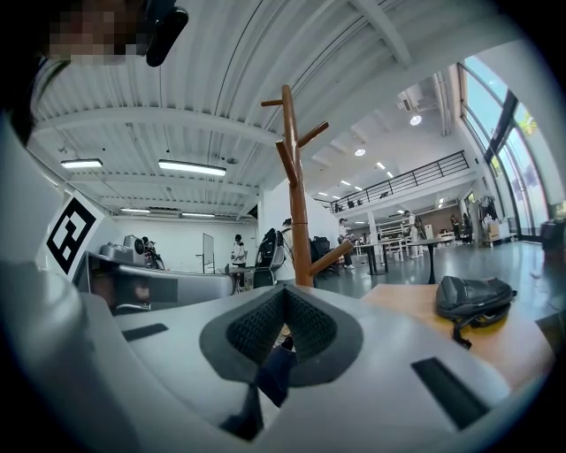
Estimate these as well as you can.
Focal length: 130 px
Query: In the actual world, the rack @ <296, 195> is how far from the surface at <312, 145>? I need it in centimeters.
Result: ~208.3 cm.
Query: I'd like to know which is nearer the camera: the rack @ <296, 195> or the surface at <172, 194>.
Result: The rack @ <296, 195>.
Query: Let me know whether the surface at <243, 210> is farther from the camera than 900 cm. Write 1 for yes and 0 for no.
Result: 0
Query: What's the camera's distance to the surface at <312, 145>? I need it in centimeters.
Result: ~192.1 cm.
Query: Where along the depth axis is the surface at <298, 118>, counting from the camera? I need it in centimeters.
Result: ~160.9 cm.
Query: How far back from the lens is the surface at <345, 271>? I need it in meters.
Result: ~3.807 m.
